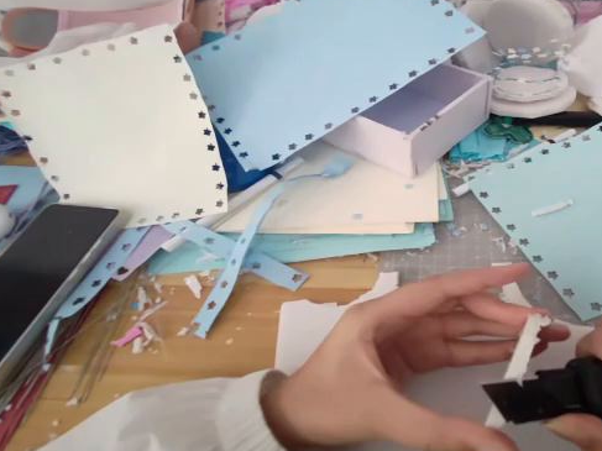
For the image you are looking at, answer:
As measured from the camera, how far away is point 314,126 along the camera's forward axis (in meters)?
0.28

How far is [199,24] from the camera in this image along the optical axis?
41.7 cm

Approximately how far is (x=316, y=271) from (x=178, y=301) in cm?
9.9

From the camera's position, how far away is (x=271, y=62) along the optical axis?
308 millimetres

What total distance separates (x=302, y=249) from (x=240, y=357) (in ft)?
0.31

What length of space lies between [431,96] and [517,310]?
23.1 cm

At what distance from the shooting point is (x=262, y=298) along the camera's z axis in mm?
303

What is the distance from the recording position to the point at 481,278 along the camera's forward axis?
0.17m

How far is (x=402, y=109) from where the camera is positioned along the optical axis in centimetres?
31.5

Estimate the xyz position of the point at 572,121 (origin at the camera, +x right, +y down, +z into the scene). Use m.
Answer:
(0.225, -0.116, 0.273)

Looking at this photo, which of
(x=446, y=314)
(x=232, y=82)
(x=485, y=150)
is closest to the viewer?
(x=446, y=314)

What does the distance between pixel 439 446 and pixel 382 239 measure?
0.545ft

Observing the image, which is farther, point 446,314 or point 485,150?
point 485,150

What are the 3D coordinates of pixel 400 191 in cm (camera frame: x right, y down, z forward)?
(7.4, -3.4, 28.8)

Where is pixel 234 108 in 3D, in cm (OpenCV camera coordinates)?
(-4.9, -12.1, 32.2)

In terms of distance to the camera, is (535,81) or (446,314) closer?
(446,314)

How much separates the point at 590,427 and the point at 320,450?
0.470 ft

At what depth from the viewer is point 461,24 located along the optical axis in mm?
226

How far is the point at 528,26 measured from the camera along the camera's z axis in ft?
0.88

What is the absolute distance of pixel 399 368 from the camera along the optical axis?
0.688 ft

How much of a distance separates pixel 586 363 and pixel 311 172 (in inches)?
9.86

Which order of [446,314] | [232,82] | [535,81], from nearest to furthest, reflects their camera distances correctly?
[446,314] < [535,81] < [232,82]
